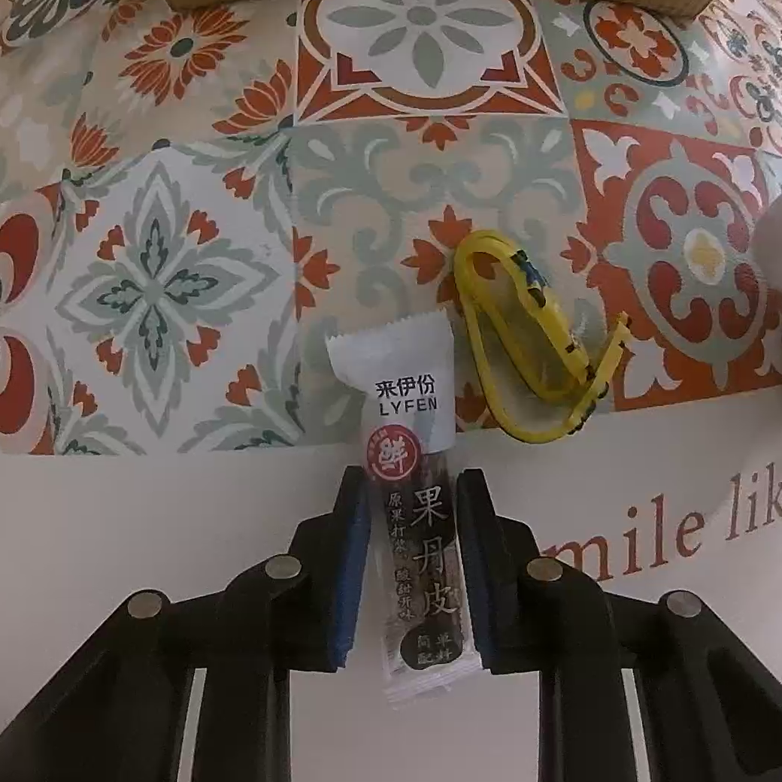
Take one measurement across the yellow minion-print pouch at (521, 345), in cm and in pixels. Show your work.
True size ≈ 4.5 cm
Edge pixels: (459, 305), (602, 398)
Apparent size = √((602 - 459)² + (398 - 305)²) = 171 px
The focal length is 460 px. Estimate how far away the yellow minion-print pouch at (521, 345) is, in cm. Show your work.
Depth = focal length × true size / apparent size = 460 × 4.5 / 171 = 12.1 cm
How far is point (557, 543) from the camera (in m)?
0.130
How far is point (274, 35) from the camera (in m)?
0.131
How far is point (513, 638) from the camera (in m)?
0.064
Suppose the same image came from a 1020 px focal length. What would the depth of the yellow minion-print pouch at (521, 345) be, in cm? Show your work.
Depth = focal length × true size / apparent size = 1020 × 4.5 / 171 = 26.8 cm
